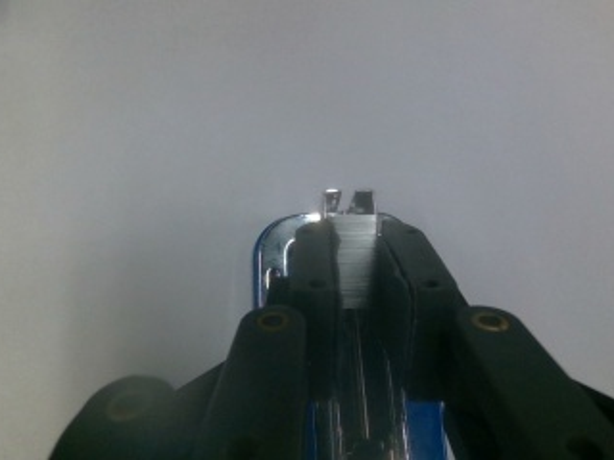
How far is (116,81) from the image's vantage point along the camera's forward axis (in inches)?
7.01

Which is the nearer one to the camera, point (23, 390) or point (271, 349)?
point (271, 349)

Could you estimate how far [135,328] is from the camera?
14.0cm

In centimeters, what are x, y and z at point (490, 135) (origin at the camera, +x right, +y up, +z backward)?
(7.7, 4.0, -17.3)

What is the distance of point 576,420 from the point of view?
1.90 inches

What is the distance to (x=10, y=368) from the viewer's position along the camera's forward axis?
0.134 meters

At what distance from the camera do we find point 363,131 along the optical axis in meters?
0.172

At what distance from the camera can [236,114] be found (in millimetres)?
173

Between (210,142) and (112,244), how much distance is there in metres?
0.054

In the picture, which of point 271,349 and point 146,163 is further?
point 146,163

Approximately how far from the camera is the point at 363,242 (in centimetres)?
10.0

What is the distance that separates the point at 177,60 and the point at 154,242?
8.5 cm

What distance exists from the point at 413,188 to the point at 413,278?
0.092 meters

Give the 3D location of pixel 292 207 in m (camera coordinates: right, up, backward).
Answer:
(-0.005, 0.008, -0.157)

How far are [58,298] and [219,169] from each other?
72 mm

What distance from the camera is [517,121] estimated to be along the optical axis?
17.6cm

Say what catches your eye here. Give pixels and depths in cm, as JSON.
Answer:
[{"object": "stapler", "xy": [354, 252], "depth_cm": 10.0}]

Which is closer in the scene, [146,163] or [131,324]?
[131,324]
